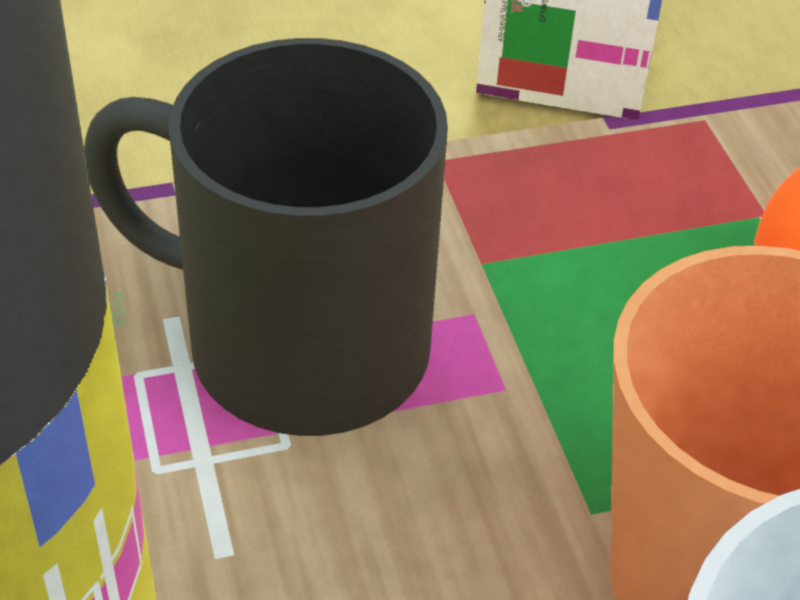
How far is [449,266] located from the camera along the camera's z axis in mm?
478

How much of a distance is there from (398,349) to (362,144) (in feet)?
0.21

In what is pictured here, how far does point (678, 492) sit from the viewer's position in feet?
1.05

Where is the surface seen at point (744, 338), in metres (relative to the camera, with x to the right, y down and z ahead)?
(0.090, 0.010, 0.374)

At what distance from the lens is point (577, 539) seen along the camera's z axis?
0.41m

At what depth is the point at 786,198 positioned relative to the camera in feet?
1.42

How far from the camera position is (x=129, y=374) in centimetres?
44.1

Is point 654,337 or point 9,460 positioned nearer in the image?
point 9,460

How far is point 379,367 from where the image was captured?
1.358 ft

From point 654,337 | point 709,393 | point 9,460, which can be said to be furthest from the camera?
point 709,393

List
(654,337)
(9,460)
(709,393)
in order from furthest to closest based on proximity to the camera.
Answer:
(709,393)
(654,337)
(9,460)

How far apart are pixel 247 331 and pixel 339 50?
0.09m

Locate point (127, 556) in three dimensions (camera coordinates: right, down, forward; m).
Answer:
(-0.053, 0.050, 0.282)

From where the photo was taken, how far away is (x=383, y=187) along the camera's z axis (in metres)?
0.44

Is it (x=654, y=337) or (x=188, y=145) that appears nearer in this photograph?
(x=654, y=337)

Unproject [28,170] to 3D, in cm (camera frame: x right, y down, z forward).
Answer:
(-5.2, -1.8, 20.0)

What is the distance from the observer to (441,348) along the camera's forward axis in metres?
0.45

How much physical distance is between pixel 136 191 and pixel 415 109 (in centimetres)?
13.2

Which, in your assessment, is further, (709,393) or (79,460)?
(709,393)

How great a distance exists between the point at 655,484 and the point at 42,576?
0.14 meters

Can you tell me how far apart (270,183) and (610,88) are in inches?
5.83

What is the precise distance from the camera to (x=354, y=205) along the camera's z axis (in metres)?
0.36

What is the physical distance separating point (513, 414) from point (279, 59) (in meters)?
0.13
